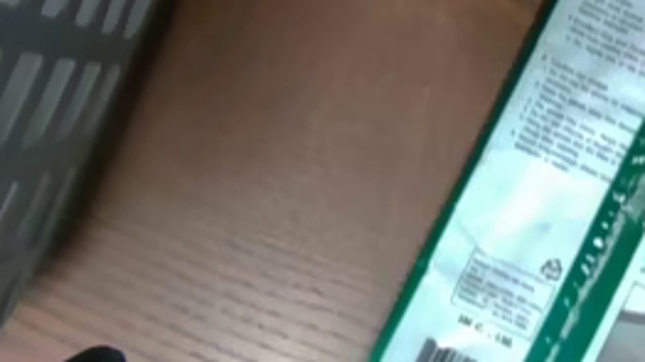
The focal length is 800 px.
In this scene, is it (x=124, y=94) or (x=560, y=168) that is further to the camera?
(x=124, y=94)

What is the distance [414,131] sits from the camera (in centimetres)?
31.8

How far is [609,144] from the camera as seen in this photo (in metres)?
0.294

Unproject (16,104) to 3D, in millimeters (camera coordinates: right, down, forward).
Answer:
(-73, -20, 217)

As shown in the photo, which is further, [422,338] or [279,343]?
[279,343]

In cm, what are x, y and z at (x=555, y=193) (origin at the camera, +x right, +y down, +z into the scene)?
(8.9, 0.5, 30.0)

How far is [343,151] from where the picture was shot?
0.323 meters

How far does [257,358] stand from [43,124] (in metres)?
0.135

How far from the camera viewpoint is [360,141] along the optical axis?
321 millimetres

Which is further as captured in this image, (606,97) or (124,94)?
(124,94)

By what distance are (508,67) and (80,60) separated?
156 millimetres

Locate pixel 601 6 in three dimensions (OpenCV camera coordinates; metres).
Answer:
(0.108, -0.068, 0.294)

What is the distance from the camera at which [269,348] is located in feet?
1.086

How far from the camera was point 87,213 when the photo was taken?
340mm

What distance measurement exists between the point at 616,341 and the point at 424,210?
0.295 feet

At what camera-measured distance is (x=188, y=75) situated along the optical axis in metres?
0.331

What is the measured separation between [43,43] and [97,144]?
96 mm

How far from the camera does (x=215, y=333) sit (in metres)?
0.334

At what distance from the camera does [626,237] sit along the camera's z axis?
0.294 metres

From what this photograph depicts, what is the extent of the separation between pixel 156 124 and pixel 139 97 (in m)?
0.013

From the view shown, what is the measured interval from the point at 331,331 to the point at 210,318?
1.85 inches
